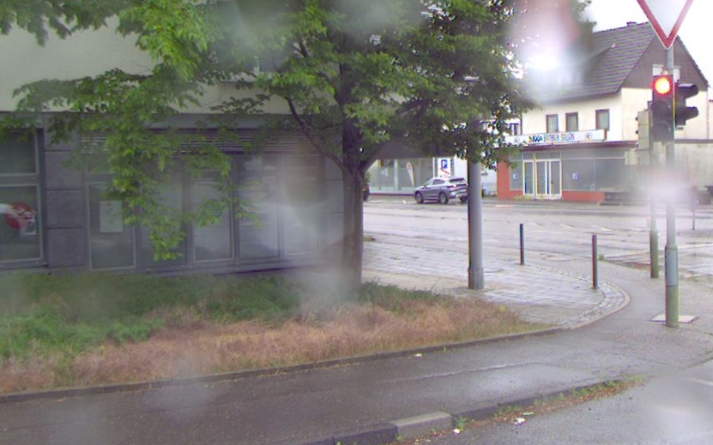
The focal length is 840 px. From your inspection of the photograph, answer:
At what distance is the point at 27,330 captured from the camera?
279 inches

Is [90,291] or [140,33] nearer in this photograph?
[140,33]

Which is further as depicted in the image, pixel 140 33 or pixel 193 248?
pixel 193 248

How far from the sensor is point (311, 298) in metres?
8.72

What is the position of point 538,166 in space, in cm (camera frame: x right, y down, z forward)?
(1168, -340, 5308)

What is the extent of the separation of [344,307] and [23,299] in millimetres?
3025

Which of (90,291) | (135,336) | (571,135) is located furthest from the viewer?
(571,135)

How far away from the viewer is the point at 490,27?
930 centimetres

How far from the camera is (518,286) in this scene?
1424cm

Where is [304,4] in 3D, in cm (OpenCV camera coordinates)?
(-46, -189, 767)

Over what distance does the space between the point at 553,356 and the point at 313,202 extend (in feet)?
20.8

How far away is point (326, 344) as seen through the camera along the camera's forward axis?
7.57m

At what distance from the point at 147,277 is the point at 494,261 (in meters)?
9.49

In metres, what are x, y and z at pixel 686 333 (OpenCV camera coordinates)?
(3.96, 1.28, 9.83)

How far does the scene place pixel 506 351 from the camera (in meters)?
7.99

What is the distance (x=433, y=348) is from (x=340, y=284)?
7.12ft

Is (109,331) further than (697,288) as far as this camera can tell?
No

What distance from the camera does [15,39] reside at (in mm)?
11302

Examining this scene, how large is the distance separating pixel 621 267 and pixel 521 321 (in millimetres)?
8626

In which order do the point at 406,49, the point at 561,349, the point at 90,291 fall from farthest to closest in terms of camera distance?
the point at 406,49, the point at 90,291, the point at 561,349

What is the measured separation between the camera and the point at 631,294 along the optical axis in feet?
42.9

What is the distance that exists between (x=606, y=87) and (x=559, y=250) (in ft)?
104

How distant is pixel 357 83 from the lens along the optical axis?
8.28 meters
